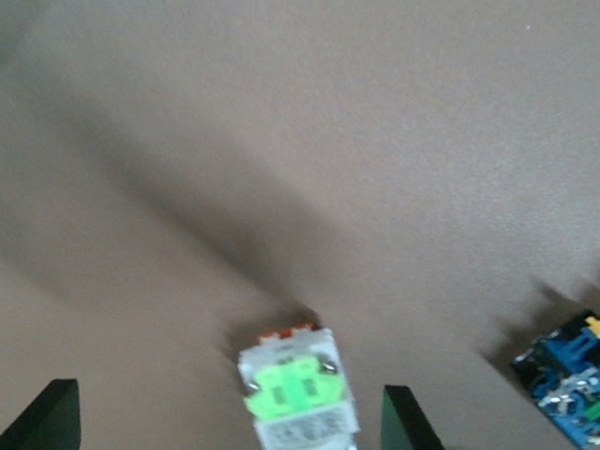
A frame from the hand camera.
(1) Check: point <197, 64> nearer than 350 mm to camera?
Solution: yes
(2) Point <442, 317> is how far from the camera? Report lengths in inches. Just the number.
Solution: 8.3
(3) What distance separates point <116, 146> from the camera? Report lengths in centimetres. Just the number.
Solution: 19.0
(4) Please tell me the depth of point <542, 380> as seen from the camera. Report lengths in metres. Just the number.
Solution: 0.200
